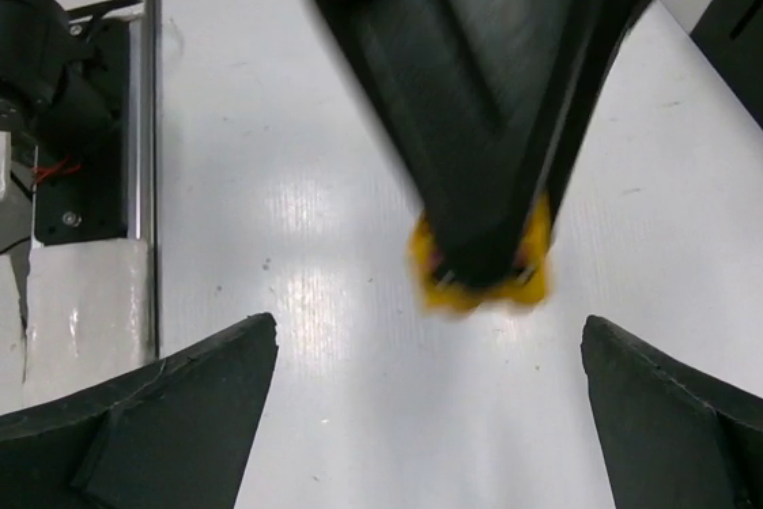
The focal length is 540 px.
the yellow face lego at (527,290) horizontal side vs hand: Right
